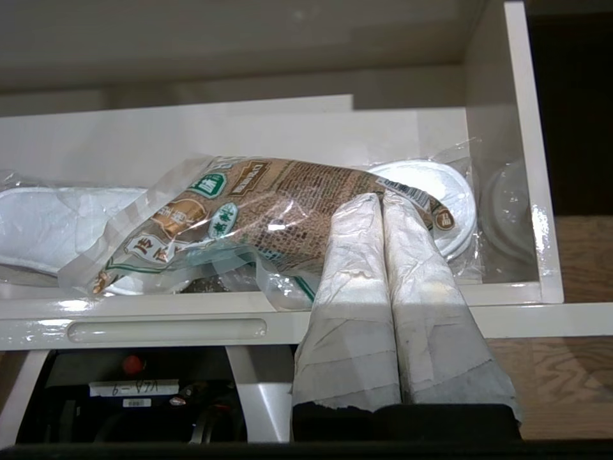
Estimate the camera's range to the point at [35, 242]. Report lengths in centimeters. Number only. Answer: 46.3
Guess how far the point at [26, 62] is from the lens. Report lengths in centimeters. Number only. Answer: 49.0
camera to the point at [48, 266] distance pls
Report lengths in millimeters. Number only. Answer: 455
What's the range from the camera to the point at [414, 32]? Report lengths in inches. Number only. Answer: 16.6
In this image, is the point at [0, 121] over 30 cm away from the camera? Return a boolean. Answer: True
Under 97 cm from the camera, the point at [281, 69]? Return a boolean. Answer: True
